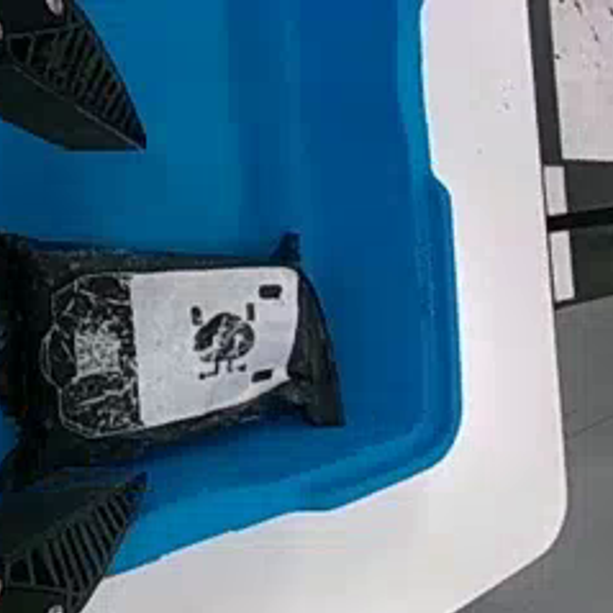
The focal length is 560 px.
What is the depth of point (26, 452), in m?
0.188
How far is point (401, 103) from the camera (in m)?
0.237
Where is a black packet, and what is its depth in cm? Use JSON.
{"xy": [162, 347], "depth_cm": 19.7}
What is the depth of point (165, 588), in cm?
24.0
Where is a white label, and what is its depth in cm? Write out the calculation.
Pixel: (214, 316)
Endpoints: (137, 351), (293, 338)
Size in the image = √((293 - 137)² + (351 - 338)²) = 157 px
Real size ≈ 6.2 cm
Depth = focal length × real size / size in the image = 560 × 6.2 / 157 = 22.1 cm
